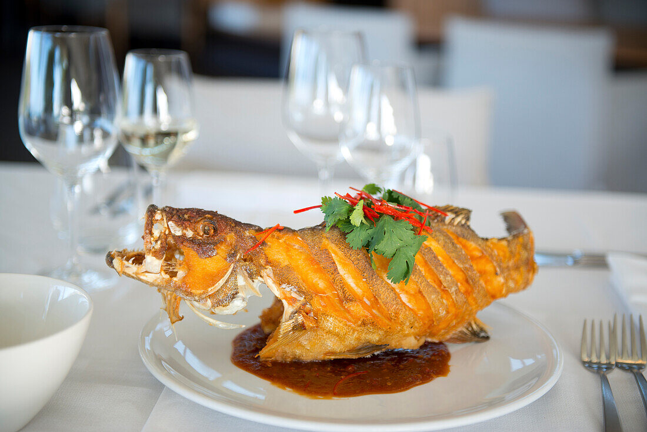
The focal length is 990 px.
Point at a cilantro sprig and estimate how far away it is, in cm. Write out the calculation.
Position in the image: (380, 225)
Edges: (323, 198), (421, 245)
Size in the image = √((421 - 323)² + (245 - 198)²) = 109 px
Real size ≈ 7.4 cm
Distance = focal length · real size / size in the image = 990 · 7.4 / 109 = 67.2 cm
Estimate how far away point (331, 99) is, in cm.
95.6
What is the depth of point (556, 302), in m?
0.822
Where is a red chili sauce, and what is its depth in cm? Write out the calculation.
Position in the image: (342, 369)
Edges: (232, 361), (447, 373)
Size in the image = √((447 - 232)² + (373 - 361)²) = 215 px
Real size ≈ 14.5 cm
Distance = focal length · real size / size in the image = 990 · 14.5 / 215 = 66.8 cm
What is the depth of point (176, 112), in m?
0.920
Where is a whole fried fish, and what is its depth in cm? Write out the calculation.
Position in the image: (329, 279)
Edges: (106, 260), (526, 286)
Size in the image = √((526 - 106)² + (286 - 260)²) = 421 px
Real size ≈ 28.3 cm
Distance = focal length · real size / size in the image = 990 · 28.3 / 421 = 66.5 cm
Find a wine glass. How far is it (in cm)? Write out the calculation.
Position in the image: (70, 117)
Edges: (64, 26), (82, 286)
Size in the image = √((82 - 64)² + (286 - 26)²) = 261 px
Real size ≈ 21.3 cm
Distance = focal length · real size / size in the image = 990 · 21.3 / 261 = 80.8 cm
